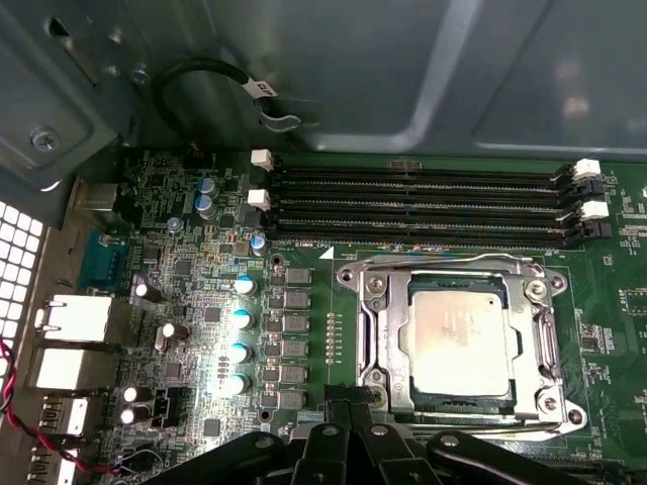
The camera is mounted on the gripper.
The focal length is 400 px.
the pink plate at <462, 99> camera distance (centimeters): Can't see any pink plate
the green motherboard at <303, 333> camera distance (centimeters): 17
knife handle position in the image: Not visible
dull silver-grey square cpu (x, y): <461, 342>
the surface at <45, 219> camera distance (centimeters): 15
